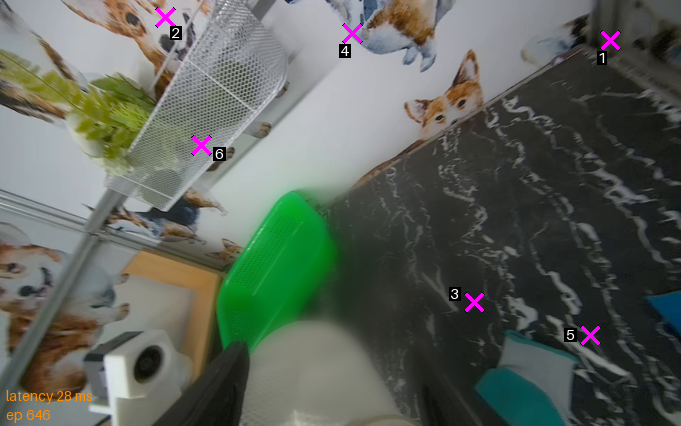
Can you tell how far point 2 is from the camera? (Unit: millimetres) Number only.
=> 372
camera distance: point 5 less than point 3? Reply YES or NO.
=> YES
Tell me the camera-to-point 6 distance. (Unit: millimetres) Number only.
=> 414
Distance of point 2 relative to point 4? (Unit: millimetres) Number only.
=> 300
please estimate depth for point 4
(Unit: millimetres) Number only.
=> 416
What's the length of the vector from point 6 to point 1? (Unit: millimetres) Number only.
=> 708
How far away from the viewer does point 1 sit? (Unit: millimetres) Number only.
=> 396
